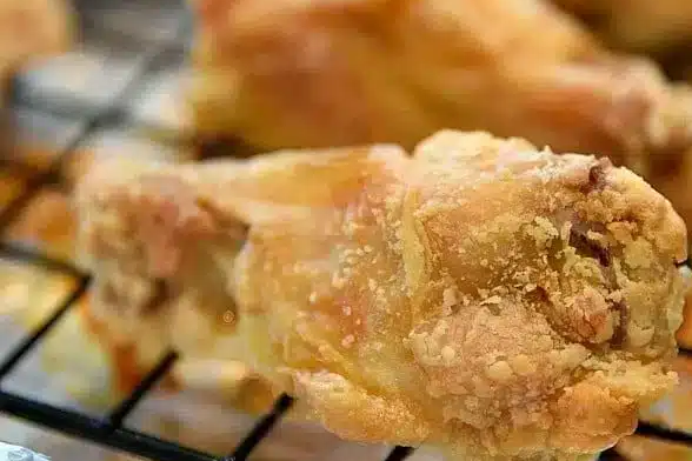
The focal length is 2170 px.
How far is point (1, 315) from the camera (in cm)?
37.8
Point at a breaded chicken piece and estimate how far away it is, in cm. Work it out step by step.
Location: (407, 289)
Edges: (81, 240), (674, 329)
Size in the image = sqrt((674 - 81)^2 + (329 - 240)^2) = 600 px
Physical size ≈ 8.5 cm
Depth = focal length * physical size / size in the image = 2170 * 8.5 / 600 = 30.7 cm
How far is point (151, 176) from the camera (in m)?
0.341
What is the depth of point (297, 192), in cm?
33.2
